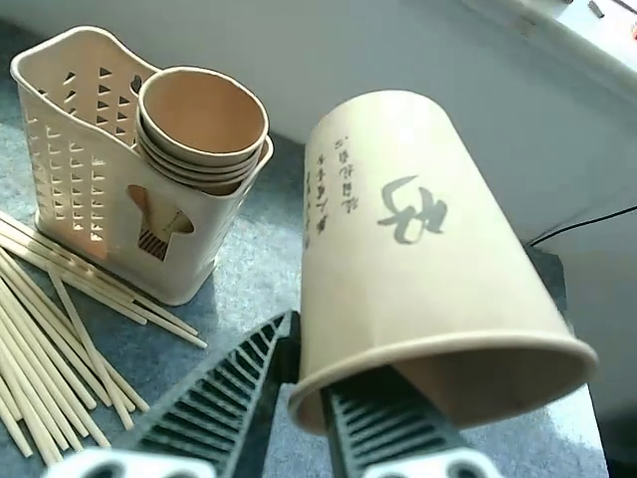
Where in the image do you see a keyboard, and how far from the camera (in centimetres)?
Not in view
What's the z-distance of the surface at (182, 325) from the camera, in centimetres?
36.7 centimetres
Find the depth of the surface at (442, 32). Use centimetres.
42.9 centimetres
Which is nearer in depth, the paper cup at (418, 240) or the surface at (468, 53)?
The paper cup at (418, 240)
